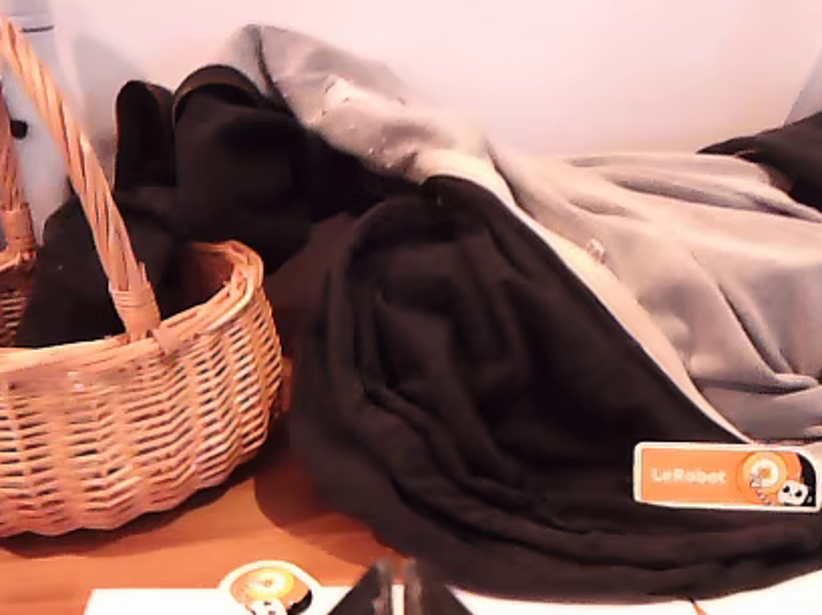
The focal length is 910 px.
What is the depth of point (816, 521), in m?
0.464
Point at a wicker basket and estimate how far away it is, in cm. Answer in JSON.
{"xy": [101, 431], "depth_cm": 45.8}
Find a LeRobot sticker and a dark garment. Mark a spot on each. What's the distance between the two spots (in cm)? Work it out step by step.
LeRobot sticker: pixel (678, 475), depth ~ 51.7 cm
Dark garment: pixel (477, 400), depth ~ 49.6 cm
Offset in the image plane ~ 12.4 cm
Depth offset = 51.7 - 49.6 = 2.1 cm
Total distance = sqrt(offset in the image plane**2 + depth offset**2) = sqrt(12.4**2 + 2.1**2) = 12.6 cm
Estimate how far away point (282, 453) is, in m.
0.576
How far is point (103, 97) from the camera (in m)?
0.687
